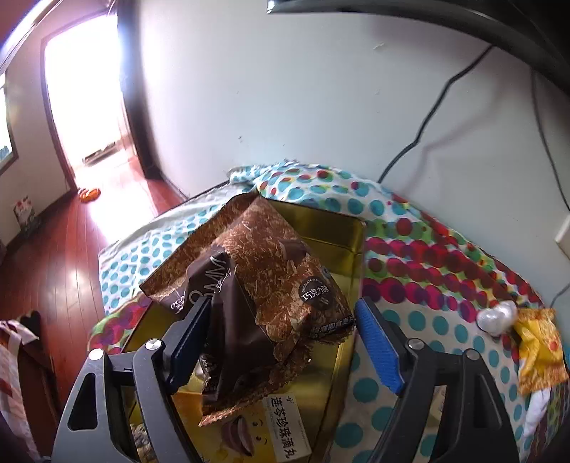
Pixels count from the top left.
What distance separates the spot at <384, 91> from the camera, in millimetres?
250 millimetres
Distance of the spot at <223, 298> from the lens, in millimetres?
98 millimetres
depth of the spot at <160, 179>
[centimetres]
165.2 centimetres
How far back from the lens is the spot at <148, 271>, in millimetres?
409 millimetres
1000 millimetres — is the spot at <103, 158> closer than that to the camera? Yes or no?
no
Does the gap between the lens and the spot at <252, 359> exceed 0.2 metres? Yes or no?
no
